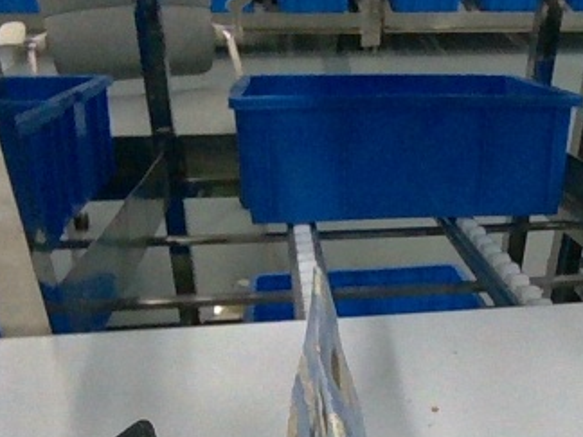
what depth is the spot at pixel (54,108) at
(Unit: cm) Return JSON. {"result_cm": 91.1}
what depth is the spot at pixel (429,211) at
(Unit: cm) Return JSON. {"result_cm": 99.8}
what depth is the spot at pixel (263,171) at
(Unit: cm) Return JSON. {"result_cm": 98.0}
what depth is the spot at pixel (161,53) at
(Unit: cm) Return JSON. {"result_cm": 118.8}
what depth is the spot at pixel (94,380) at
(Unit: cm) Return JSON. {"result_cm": 52.3}
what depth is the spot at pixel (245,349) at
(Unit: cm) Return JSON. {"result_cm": 54.3}
